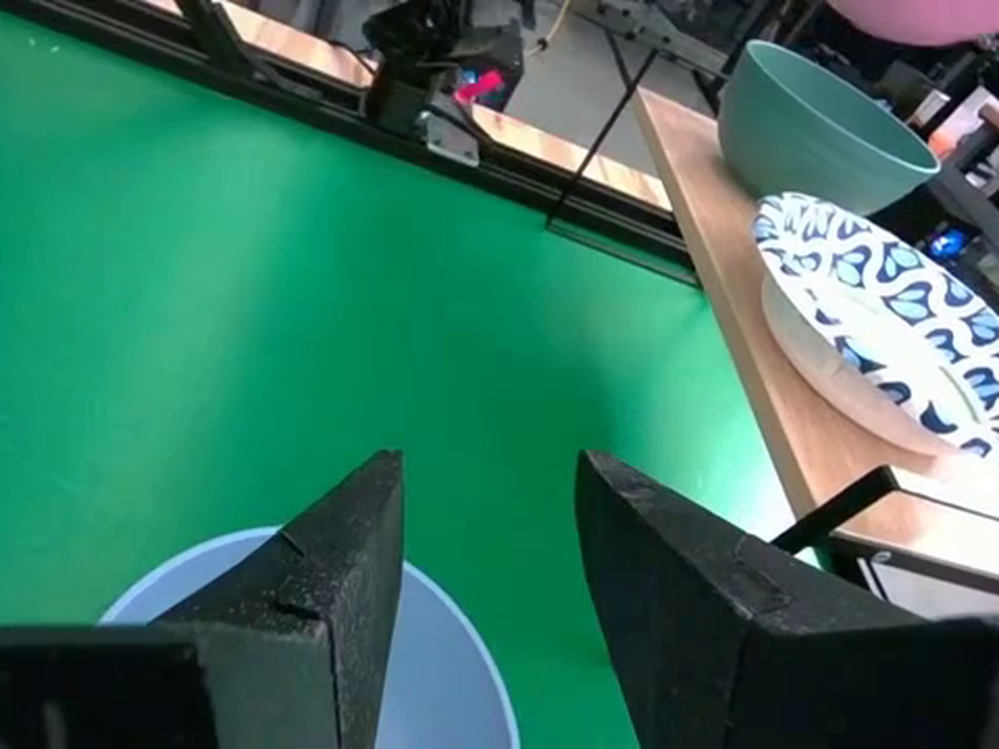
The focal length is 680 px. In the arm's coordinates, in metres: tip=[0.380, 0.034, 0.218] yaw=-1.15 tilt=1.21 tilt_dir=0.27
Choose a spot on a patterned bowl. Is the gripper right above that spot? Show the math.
Patterned bowl: pixel (900, 346)
Going straight down, the gripper lands: below the picture
Gap right in the picture ≈ 0.281 m
Gap up in the picture ≈ 0.217 m
Picture right, in the arm's axes = (cos(yaw), sin(yaw)) = (cos(-1.15), sin(-1.15)) = (0.408, -0.913)
Picture up, in the arm's axes = (-sin(yaw), cos(yaw)) = (0.913, 0.408)
Move = gap right × picture right + gap up × picture up = 0.281 × (0.408, -0.913) + 0.217 × (0.913, 0.408) = (0.313, -0.168) m
Goal = tip + move = (0.380, 0.034) + (0.313, -0.168) = (0.693, -0.134) m
Distance to move = √(0.313² + (-0.168)²) = 0.355 m
Lined up (within 0.02 m)? 0.355 ≥ 0.02, so no
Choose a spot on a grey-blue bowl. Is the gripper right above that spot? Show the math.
Grey-blue bowl: pixel (812, 142)
Going straight down, the gripper lands: below the picture
Gap right in the picture ≈ 0.229 m
Gap up in the picture ≈ 0.328 m
Picture right, in the arm's axes = (cos(yaw), sin(yaw)) = (cos(-1.15), sin(-1.15)) = (0.408, -0.913)
Picture up, in the arm's axes = (-sin(yaw), cos(yaw)) = (0.913, 0.408)
Move = gap right × picture right + gap up × picture up = 0.229 × (0.408, -0.913) + 0.328 × (0.913, 0.408) = (0.393, -0.075) m
Goal = tip + move = (0.380, 0.034) + (0.393, -0.075) = (0.773, -0.041) m
Distance to move = √(0.393² + (-0.075)²) = 0.400 m
Lined up (within 0.02 m)? 0.400 ≥ 0.02, so no
